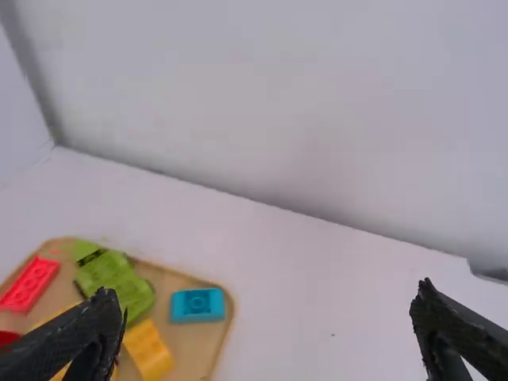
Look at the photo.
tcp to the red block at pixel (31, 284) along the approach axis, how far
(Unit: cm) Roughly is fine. Roughly 21 centimeters
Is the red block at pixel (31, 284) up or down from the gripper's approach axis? Down
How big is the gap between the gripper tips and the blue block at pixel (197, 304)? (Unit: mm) Roughly 286 millimeters
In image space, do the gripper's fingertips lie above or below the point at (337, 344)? Above
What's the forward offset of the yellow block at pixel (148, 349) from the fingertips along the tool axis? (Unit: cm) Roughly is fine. Roughly 14 centimeters
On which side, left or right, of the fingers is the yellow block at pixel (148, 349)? Left
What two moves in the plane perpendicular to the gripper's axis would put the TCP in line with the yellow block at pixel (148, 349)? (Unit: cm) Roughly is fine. 11 centimeters left / 21 centimeters down
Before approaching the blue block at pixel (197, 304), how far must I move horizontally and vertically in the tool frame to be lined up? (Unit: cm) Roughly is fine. 7 centimeters left / 20 centimeters down
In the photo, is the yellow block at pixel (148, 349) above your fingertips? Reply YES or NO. NO
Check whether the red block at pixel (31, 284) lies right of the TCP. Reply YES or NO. NO
